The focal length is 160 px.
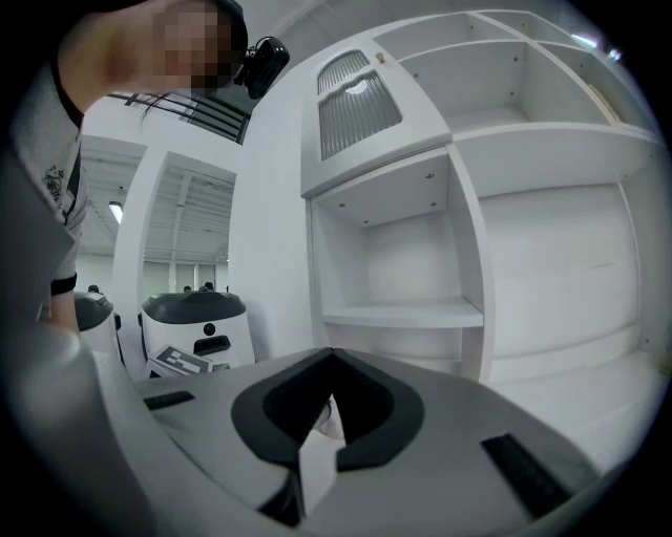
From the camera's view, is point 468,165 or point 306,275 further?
point 306,275

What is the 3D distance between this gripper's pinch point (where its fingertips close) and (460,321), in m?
0.174

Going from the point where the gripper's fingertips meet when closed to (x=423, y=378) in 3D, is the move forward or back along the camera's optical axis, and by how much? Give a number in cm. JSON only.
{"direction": "back", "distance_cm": 4.4}

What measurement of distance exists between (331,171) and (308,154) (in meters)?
0.103

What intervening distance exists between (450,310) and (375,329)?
30.6 centimetres

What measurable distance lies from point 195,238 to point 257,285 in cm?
375.4

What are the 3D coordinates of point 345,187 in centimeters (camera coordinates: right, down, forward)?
(1.8, -14.8, 27.0)

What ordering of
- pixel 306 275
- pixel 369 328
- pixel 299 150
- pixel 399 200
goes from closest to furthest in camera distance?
pixel 399 200, pixel 369 328, pixel 306 275, pixel 299 150

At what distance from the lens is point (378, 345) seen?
464mm

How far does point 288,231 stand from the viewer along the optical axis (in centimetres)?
73.7

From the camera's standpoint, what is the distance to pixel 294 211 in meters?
0.717

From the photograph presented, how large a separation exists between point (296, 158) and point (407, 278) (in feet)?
2.667

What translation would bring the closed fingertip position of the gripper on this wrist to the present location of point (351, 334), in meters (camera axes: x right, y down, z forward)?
(0.043, 0.105, 0.256)

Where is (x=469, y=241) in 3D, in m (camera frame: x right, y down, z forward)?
(0.198, -0.039, 0.192)

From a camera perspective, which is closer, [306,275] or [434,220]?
[434,220]

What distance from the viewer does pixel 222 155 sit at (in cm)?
126.8

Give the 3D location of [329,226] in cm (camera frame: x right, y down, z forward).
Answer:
(-1.5, -9.3, 34.1)

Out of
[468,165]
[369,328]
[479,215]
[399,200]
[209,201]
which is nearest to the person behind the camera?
[479,215]

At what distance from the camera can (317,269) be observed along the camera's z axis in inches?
11.96

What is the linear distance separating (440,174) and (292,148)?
89.1 centimetres

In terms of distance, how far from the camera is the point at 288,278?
2.348 feet

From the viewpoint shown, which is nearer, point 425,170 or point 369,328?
point 425,170

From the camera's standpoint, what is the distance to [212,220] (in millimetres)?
2572

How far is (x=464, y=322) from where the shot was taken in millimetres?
161

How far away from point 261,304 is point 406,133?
0.957 m

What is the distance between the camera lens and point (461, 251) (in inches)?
10.70

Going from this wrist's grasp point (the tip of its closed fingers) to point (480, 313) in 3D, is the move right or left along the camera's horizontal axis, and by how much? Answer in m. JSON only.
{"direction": "right", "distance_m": 0.191}
